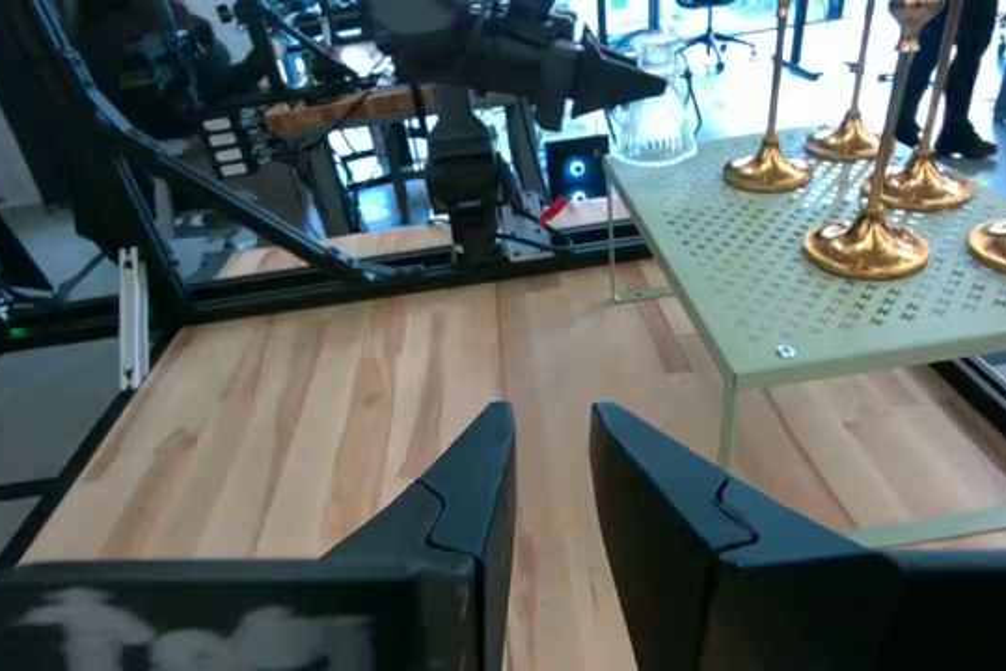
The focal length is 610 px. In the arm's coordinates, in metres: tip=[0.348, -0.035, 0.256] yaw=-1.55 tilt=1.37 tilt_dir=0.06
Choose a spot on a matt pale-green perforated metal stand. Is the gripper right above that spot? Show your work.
Matt pale-green perforated metal stand: pixel (798, 325)
Going straight down, the gripper lands: below the picture
Gap right in the picture ≈ 0.123 m
Gap up in the picture ≈ 0.185 m
Picture right, in the arm's axes = (cos(yaw), sin(yaw)) = (cos(-1.55), sin(-1.55)) = (0.021, -1.000)
Picture up, in the arm's axes = (-sin(yaw), cos(yaw)) = (1.000, 0.021)
Move = gap right * picture right + gap up * picture up = 0.123 * (0.021, -1.000) + 0.185 * (1.000, 0.021) = (0.188, -0.119) m
Target = tip + move = (0.348, -0.035) + (0.188, -0.119) = (0.536, -0.154) m
Distance to move = sqrt(0.188^2 + (-0.119)^2) = 0.222 m
Lined up (within 0.02 m)? 0.222 >= 0.02, so no
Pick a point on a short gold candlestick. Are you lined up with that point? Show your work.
Short gold candlestick: pixel (923, 187)
Going straight down, the gripper lands: below the picture
Gap right in the picture ≈ 0.250 m
Gap up in the picture ≈ 0.305 m
Picture right, in the arm's axes = (cos(yaw), sin(yaw)) = (cos(-1.55), sin(-1.55)) = (0.021, -1.000)
Picture up, in the arm's axes = (-sin(yaw), cos(yaw)) = (1.000, 0.021)
Move = gap right * picture right + gap up * picture up = 0.250 * (0.021, -1.000) + 0.305 * (1.000, 0.021) = (0.310, -0.244) m
Target = tip + move = (0.348, -0.035) + (0.310, -0.244) = (0.658, -0.279) m
Distance to move = sqrt(0.310^2 + (-0.244)^2) = 0.395 m
Lined up (within 0.02 m)? 0.395 >= 0.02, so no
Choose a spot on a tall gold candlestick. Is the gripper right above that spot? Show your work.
Tall gold candlestick: pixel (768, 174)
Going straight down, the gripper lands: below the picture
Gap right in the picture ≈ 0.172 m
Gap up in the picture ≈ 0.367 m
Picture right, in the arm's axes = (cos(yaw), sin(yaw)) = (cos(-1.55), sin(-1.55)) = (0.021, -1.000)
Picture up, in the arm's axes = (-sin(yaw), cos(yaw)) = (1.000, 0.021)
Move = gap right * picture right + gap up * picture up = 0.172 * (0.021, -1.000) + 0.367 * (1.000, 0.021) = (0.371, -0.164) m
Target = tip + move = (0.348, -0.035) + (0.371, -0.164) = (0.719, -0.199) m
Distance to move = sqrt(0.371^2 + (-0.164)^2) = 0.406 m
Lined up (within 0.02 m)? 0.406 >= 0.02, so no
